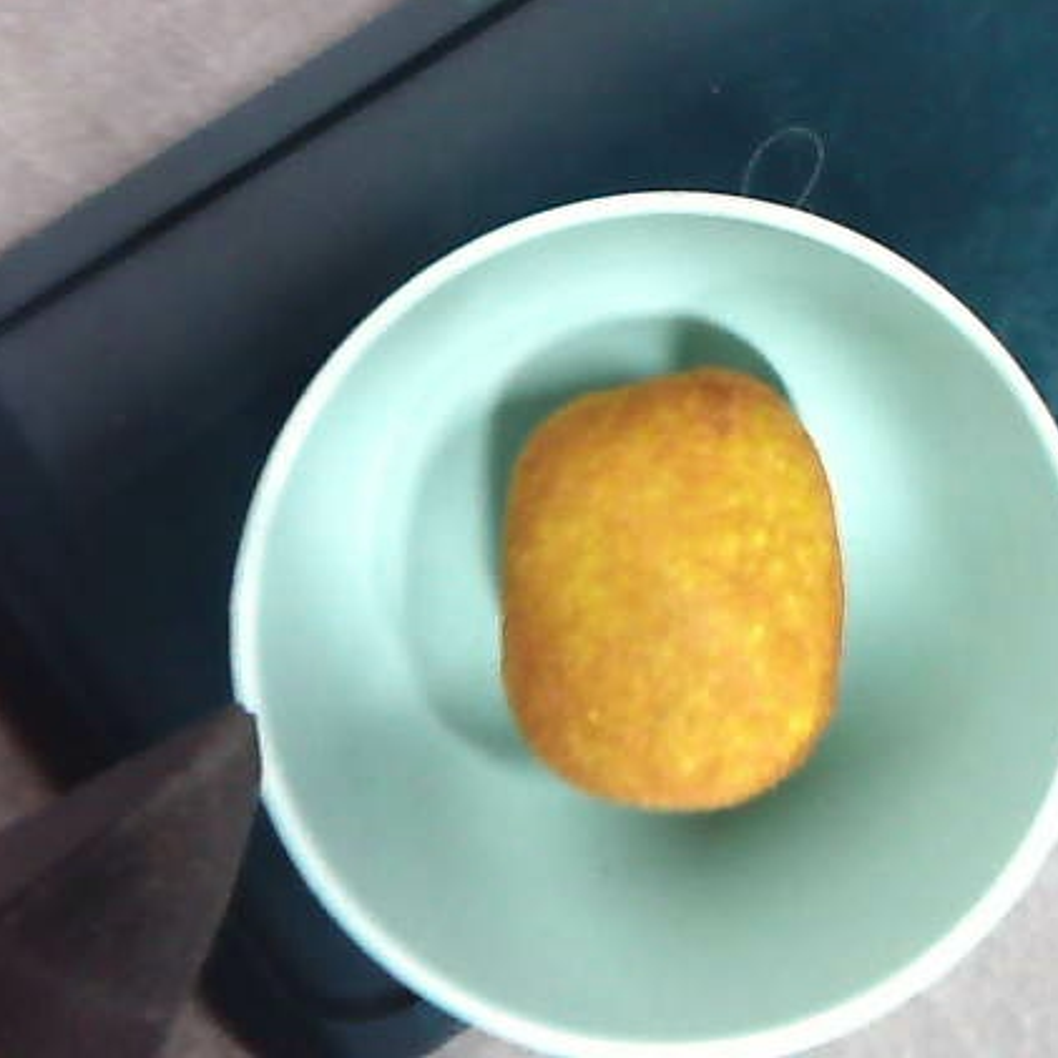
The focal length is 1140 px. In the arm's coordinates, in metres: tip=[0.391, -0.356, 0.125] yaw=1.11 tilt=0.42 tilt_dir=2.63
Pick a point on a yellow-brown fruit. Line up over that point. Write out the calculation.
Yellow-brown fruit: at (674, 586)
Going straight down, the gripper lands at: (688, 675)
Offset right in the image ≈ -0.002 m
Offset up in the image ≈ 0.013 m
Image right, in the arm's axes = (cos(yaw), sin(yaw)) = (cos(1.11), sin(1.11)) = (0.445, 0.896)
Image up, in the arm's axes = (-sin(yaw), cos(yaw)) = (-0.896, 0.445)
Move = offset right × image right + offset up × image up = -0.002 × (0.445, 0.896) + 0.013 × (-0.896, 0.445) = (-0.013, 0.004) m
Target = tip + move = (0.391, -0.356) + (-0.013, 0.004) = (0.378, -0.352) m
Distance to move = √((-0.013)² + 0.004²) = 0.014 m
Already lined up (within 0.02 m)? 0.014 < 0.02, so yes
